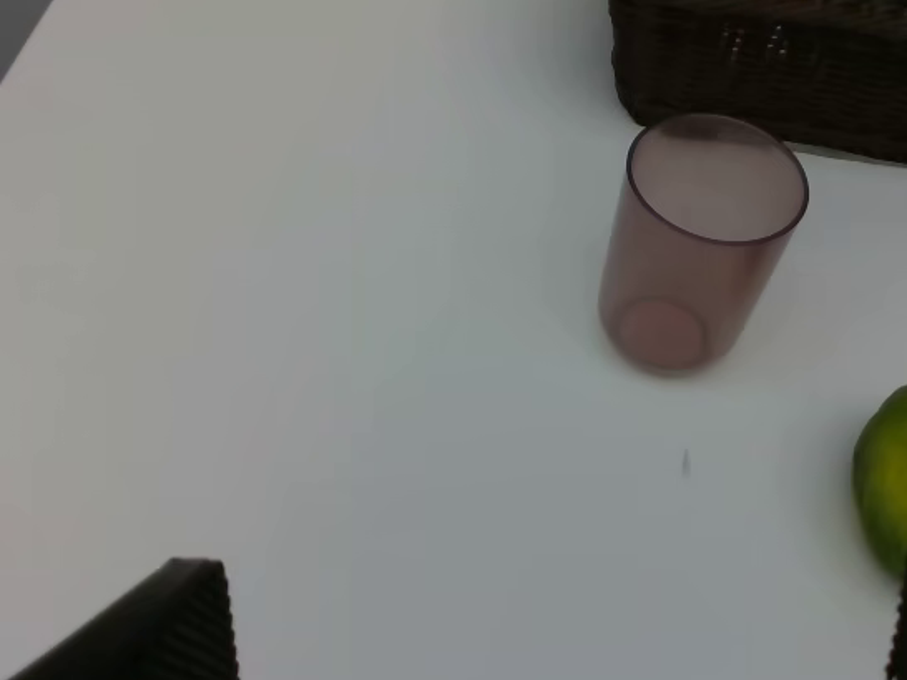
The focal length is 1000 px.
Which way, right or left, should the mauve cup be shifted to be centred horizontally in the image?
left
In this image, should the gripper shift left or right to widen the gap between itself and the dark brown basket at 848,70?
left
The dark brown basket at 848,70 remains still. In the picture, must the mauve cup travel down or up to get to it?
up
